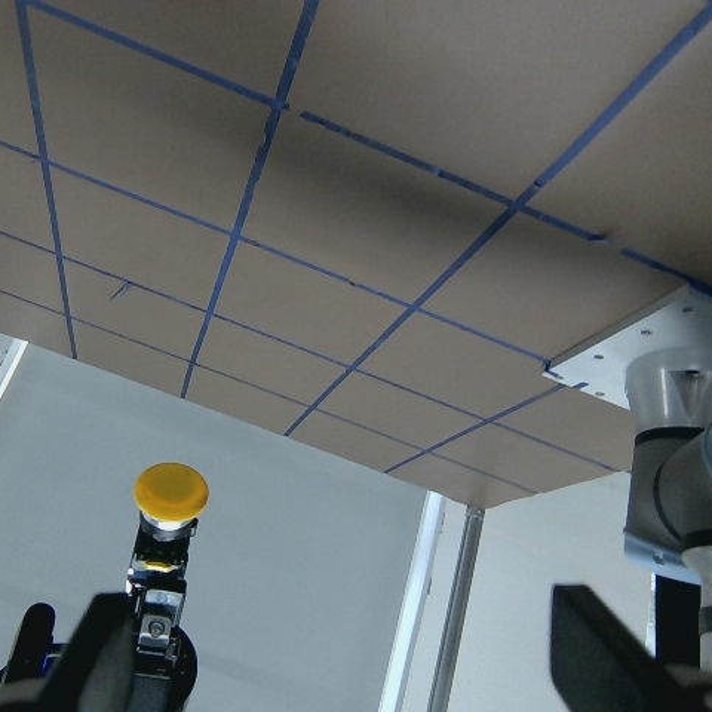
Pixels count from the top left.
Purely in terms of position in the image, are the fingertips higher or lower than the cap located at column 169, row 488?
lower
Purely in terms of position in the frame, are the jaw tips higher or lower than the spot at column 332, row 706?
higher
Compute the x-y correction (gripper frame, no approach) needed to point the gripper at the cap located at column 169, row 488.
84 mm to the left, 46 mm down
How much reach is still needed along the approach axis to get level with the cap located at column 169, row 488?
~254 mm
